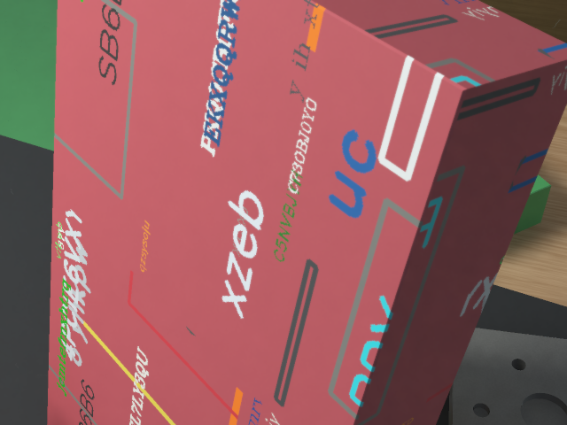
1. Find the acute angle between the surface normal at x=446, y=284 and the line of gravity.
90 degrees
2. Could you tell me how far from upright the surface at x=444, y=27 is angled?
77 degrees
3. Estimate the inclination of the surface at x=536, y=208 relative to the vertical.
0 degrees
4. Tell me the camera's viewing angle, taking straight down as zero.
47 degrees
